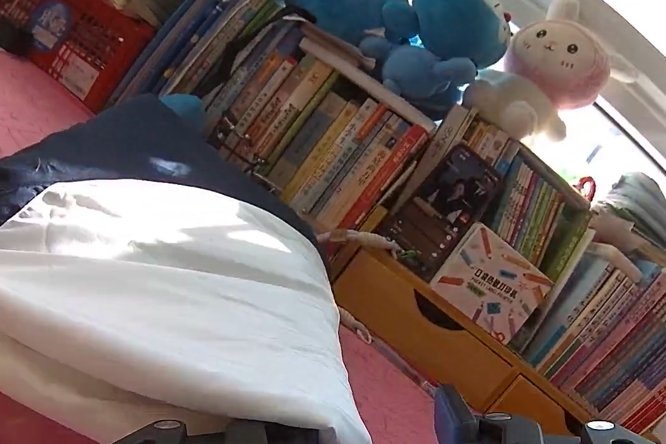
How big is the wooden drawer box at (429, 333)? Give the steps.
Real size ≈ 23.1 cm
Edges: (348, 266), (498, 390)
Apparent size = √((498 - 348)² + (390 - 266)²) = 195 px
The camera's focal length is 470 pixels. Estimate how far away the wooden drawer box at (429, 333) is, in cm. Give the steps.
Depth = focal length × real size / apparent size = 470 × 23.1 / 195 = 55.7 cm
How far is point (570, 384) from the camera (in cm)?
58.2
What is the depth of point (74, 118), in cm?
43.2
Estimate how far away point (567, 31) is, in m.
0.577
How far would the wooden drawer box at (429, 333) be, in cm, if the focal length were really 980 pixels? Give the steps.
Depth = focal length × real size / apparent size = 980 × 23.1 / 195 = 116.1 cm
